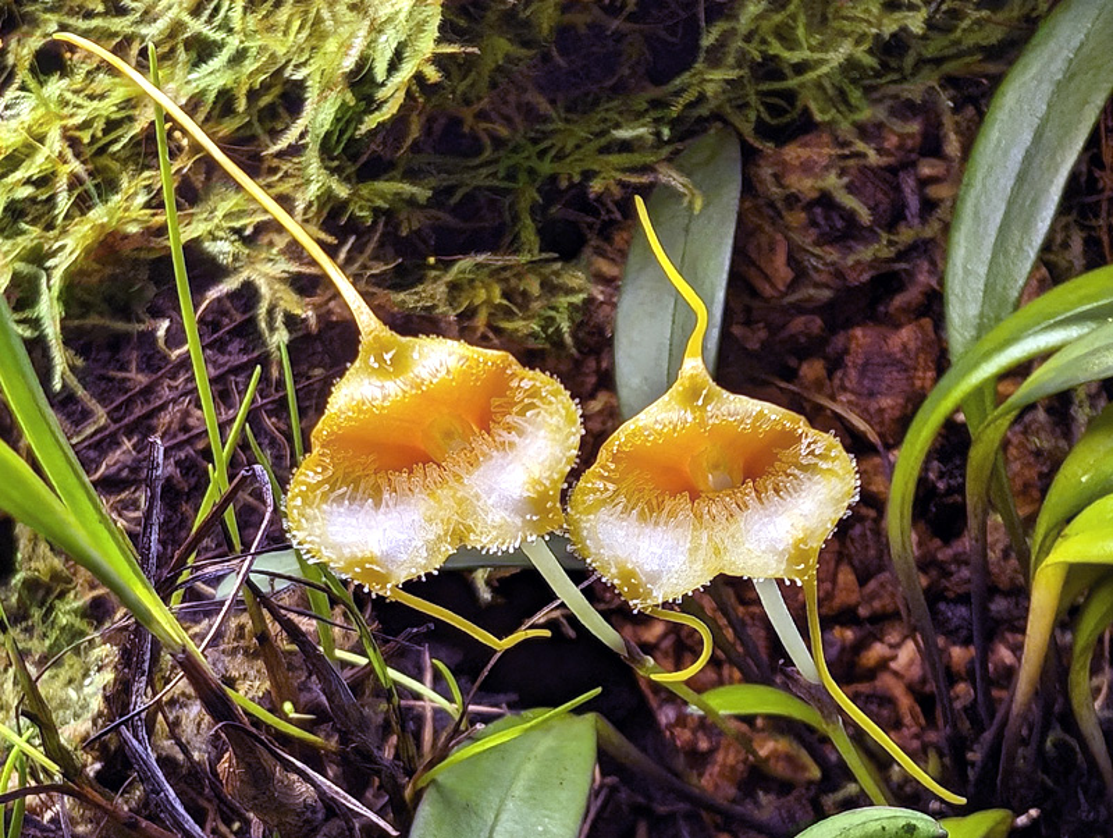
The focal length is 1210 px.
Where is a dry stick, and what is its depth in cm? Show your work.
Position in the image: (142, 668)
Opposite edges: (150, 440), (175, 830)
Span in pixels = √((175 − 150)² + (830 − 440)²) = 391 px
Actual span ≈ 2.6 cm
Distance from the camera = focal length × actual span / span in pixels = 1210 × 2.6 / 391 = 8.0 cm
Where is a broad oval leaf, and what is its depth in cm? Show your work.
Position in the image: (693, 259)
Opposite edges: (629, 415), (726, 128)
Span in pixels = √((726 − 629)² + (415 − 128)²) = 303 px
Actual span ≈ 2.5 cm
Distance from the camera = focal length × actual span / span in pixels = 1210 × 2.5 / 303 = 10.0 cm
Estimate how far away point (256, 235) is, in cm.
10.8
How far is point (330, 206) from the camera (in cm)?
10.5
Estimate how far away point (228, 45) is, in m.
0.106
